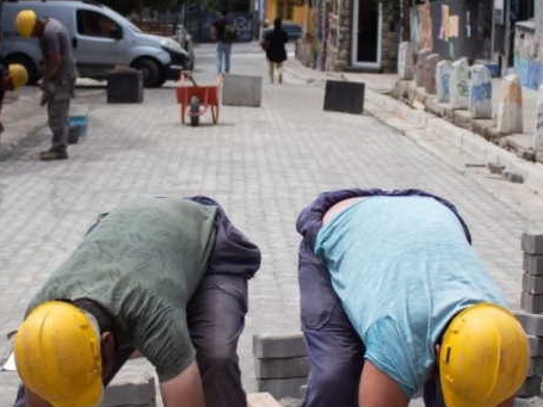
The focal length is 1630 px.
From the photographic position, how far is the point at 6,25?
103 ft

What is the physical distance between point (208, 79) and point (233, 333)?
3453 centimetres

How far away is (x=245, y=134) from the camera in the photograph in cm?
2211

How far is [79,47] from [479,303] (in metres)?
28.8

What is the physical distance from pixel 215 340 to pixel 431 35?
36.8 m

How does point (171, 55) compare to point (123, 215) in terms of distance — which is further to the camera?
point (171, 55)

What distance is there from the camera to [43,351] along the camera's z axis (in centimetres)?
422

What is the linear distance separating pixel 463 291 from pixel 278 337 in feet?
9.62

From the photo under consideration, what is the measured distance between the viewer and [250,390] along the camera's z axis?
745 cm

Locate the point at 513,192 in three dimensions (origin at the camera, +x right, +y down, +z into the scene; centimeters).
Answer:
(234, -10, 1572)

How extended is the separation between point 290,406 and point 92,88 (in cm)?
2589

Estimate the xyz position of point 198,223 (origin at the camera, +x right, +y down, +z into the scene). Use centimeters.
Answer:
(-23, 6, 512)

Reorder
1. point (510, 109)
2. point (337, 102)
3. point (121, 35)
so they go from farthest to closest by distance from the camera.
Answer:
1. point (121, 35)
2. point (337, 102)
3. point (510, 109)

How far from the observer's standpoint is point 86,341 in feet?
13.9

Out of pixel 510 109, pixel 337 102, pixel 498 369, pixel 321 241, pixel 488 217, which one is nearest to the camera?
pixel 498 369

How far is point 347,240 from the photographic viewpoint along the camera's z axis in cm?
477

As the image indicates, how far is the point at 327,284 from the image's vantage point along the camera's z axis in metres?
4.88

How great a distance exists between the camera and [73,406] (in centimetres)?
431

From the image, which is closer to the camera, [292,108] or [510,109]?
[510,109]

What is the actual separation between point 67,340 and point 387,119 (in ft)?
73.2

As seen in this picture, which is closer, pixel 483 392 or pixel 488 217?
pixel 483 392

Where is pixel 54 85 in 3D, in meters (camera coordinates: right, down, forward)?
(-2.40, -1.30, 18.03)

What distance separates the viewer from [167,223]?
16.1 feet
